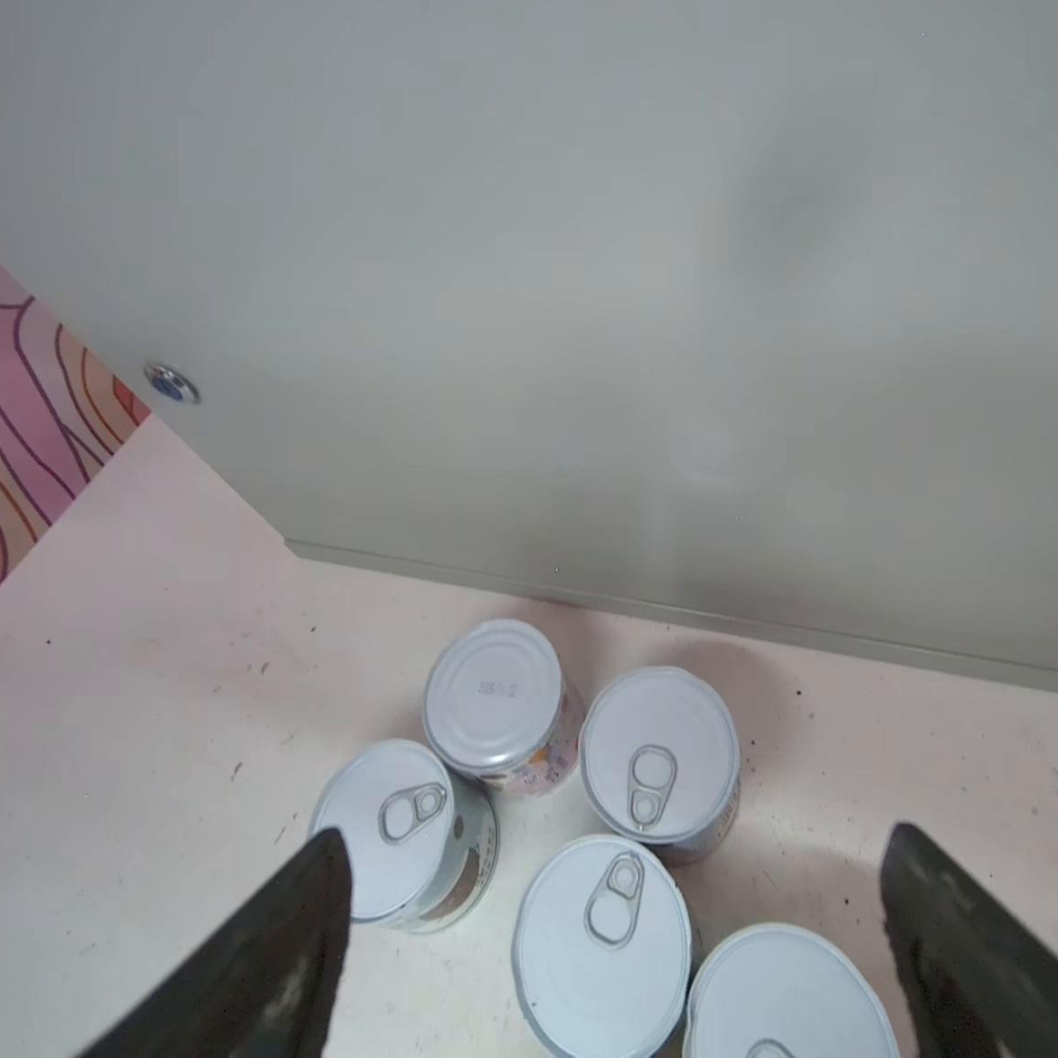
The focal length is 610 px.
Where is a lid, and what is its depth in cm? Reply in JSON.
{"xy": [601, 928], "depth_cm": 24.8}
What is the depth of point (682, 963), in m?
0.235
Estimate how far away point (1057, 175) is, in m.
0.139
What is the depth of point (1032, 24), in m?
0.120
